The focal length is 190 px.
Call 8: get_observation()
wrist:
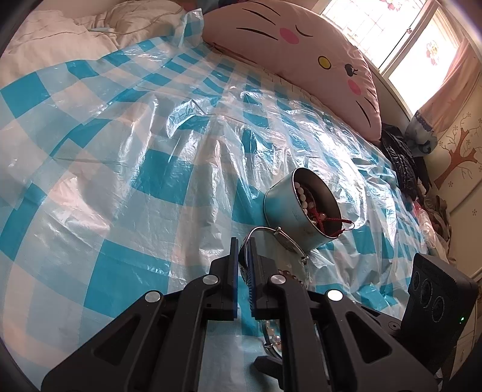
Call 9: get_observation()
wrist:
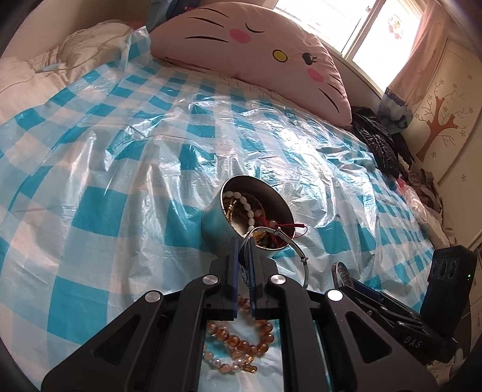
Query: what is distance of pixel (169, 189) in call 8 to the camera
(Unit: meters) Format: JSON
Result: {"result_m": 0.171}
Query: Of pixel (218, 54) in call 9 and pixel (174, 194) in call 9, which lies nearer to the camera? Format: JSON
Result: {"result": "pixel (174, 194) in call 9"}
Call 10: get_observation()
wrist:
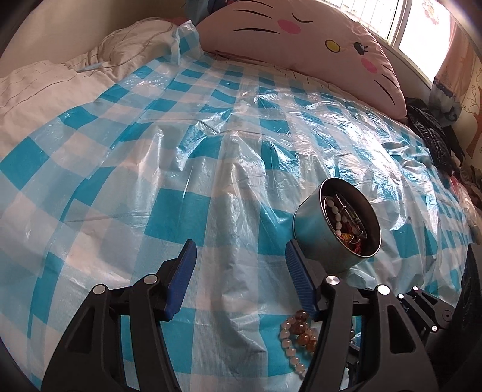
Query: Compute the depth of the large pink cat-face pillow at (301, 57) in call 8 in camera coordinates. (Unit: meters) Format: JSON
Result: {"result_m": 0.608}
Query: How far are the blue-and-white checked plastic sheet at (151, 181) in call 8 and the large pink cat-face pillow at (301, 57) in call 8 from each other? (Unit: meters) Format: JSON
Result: {"result_m": 0.818}
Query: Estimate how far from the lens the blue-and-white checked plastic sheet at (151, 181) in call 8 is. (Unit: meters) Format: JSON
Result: {"result_m": 0.164}
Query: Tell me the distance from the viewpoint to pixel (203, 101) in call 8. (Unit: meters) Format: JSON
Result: {"result_m": 0.291}
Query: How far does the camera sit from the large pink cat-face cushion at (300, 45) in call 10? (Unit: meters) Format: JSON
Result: {"result_m": 0.536}
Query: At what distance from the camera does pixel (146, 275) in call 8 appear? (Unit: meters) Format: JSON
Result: {"result_m": 0.114}
